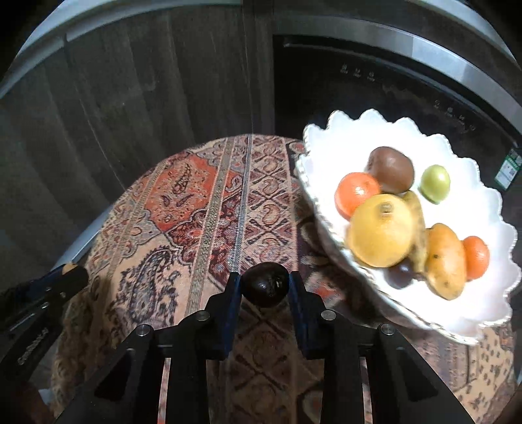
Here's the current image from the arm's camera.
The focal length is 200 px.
[request] Looking at the white scalloped plate at (338, 150), would the dark shiny plum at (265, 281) have to come closer to the camera or go farther from it to end up there?
[reply] farther
[request] Which direction, right or left, would a robot push the banana to get it to the white scalloped plate at (338, 150)?
[reply] left
[request] Looking at the picture, is the dark shiny plum down or up from the orange at (356, 187)? Just say which.
[reply] down
[request] The orange at (356, 187) is where the dark shiny plum has to end up. Which way does it move, left or right?
[reply] right
[request] Is the white scalloped plate at (338, 150) supposed to come closer to the camera or go farther from the camera to get to the banana?
[reply] closer
[request] So the gripper opens to 2 inches. Is the dark shiny plum too wide for it? (Y/N)
[reply] N
[request] Horizontal centring check: should the yellow fruit at (379, 233) move left or right, with the camera held still?
[reply] left
